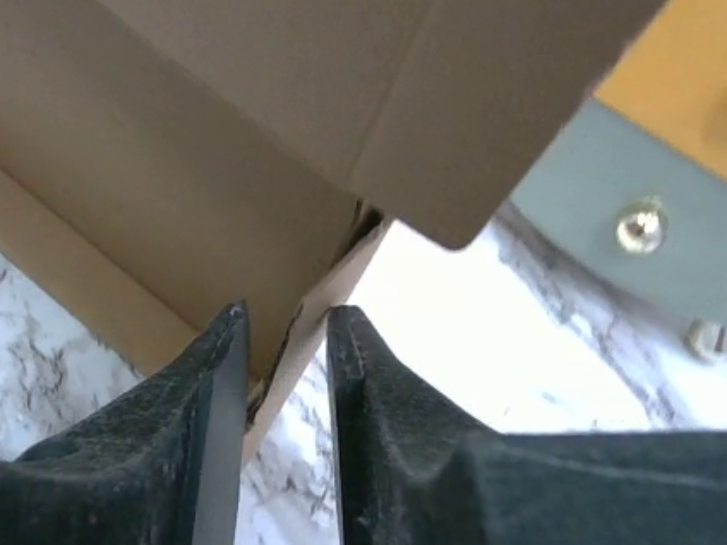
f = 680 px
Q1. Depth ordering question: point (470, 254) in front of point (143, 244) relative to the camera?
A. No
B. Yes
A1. A. No

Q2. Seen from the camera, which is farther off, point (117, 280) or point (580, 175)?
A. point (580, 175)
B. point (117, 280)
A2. A. point (580, 175)

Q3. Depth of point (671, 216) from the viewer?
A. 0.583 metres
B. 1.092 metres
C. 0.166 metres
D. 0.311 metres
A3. D. 0.311 metres

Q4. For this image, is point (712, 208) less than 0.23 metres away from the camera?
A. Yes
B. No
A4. B. No

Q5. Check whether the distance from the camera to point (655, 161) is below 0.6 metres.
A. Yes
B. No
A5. A. Yes

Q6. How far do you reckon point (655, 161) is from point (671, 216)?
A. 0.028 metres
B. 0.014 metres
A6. A. 0.028 metres

